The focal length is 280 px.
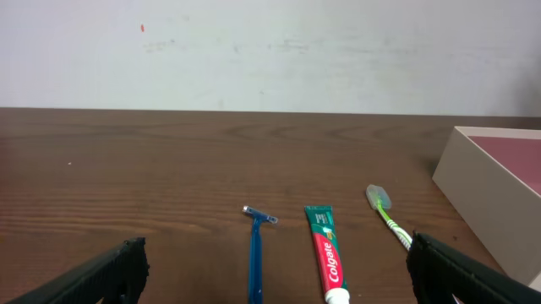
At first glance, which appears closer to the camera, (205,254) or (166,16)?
(205,254)

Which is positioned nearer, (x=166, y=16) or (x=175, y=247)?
(x=175, y=247)

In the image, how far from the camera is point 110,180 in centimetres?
39.1

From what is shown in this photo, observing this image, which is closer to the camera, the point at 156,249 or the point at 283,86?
the point at 156,249

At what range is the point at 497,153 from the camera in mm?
384

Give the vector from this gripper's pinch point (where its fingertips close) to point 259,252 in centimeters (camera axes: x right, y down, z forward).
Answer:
(-1.3, 7.4, 20.0)

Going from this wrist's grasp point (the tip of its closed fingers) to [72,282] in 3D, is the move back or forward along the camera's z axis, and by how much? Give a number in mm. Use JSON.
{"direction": "back", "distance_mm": 32}

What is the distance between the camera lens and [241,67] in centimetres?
56.8

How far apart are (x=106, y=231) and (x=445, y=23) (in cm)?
67.9

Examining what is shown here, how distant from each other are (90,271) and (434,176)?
46.0cm

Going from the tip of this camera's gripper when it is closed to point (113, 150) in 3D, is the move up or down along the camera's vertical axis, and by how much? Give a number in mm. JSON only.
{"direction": "up", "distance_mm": 37}

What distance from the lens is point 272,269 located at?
0.28 metres

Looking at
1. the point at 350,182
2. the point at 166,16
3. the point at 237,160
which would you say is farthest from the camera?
the point at 166,16

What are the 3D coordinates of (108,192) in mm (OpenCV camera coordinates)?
(-221, 53, 369)

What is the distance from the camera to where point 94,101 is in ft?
1.94

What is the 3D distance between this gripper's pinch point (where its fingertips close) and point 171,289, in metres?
0.21

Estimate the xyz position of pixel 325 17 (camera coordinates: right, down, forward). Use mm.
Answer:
(102, -260, 524)

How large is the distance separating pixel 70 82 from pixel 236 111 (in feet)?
1.14

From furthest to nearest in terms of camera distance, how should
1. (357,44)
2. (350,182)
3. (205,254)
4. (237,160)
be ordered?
(357,44), (237,160), (350,182), (205,254)

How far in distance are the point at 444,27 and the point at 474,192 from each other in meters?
0.38

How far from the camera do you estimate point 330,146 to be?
50.3 centimetres

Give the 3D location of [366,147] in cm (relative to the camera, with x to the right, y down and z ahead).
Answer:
(17.5, -1.0, 50.6)

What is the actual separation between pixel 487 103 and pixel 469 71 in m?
0.11

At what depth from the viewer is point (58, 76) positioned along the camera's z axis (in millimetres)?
560

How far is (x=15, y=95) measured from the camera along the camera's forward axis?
577 mm

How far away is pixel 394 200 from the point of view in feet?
1.25

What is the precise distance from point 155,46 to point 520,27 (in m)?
0.73
